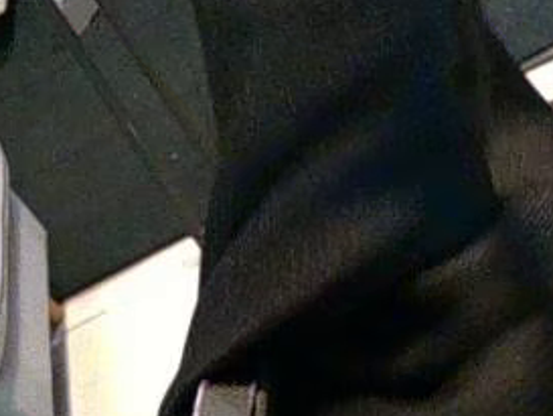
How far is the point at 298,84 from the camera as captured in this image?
8.6cm

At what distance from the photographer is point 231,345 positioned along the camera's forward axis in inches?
3.15

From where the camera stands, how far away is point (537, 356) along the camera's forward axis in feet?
0.253

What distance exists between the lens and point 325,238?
8.5cm

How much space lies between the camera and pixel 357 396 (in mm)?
85

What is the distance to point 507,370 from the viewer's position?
78mm

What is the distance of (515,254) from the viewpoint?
80 mm

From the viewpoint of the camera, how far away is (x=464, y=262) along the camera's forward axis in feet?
0.267
